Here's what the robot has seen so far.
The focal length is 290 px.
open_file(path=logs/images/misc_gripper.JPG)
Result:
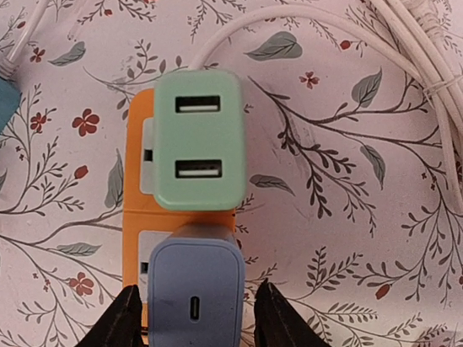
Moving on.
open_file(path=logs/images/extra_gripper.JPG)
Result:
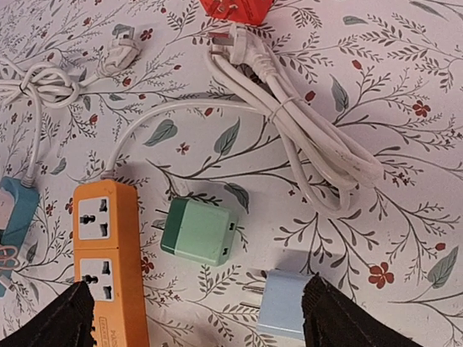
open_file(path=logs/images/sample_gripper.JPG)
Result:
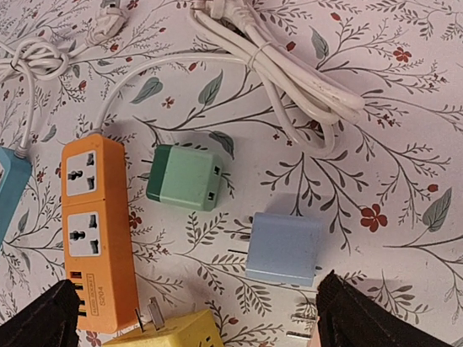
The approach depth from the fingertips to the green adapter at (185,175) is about 102 millimeters.
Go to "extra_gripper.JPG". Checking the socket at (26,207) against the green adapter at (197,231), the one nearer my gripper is the green adapter.
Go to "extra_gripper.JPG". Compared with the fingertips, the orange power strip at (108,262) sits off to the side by 67 millimeters to the left.
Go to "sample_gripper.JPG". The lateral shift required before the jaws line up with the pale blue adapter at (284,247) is 51 millimeters to the right.
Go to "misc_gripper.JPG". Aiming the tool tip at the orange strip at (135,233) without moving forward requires 27 millimeters to the left and 5 millimeters up.
